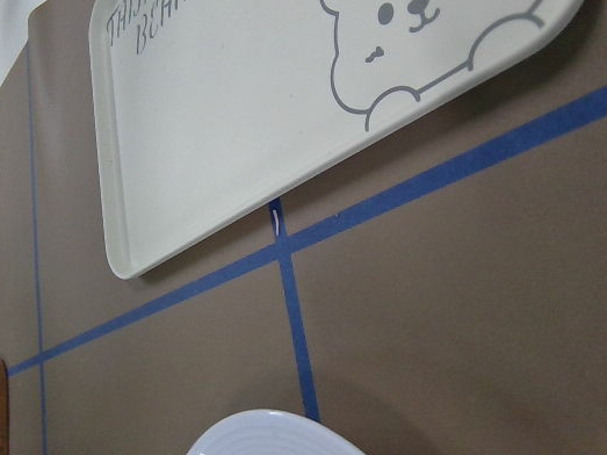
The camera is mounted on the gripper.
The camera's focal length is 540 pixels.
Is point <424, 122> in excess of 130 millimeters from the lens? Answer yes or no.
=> yes
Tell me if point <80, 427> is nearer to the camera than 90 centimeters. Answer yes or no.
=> yes
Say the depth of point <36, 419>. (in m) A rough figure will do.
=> approximately 0.57 meters
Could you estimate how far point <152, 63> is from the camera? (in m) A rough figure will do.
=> approximately 0.42 meters
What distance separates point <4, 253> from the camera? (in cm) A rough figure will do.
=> approximately 69 centimeters
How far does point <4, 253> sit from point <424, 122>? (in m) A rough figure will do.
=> approximately 0.64 meters
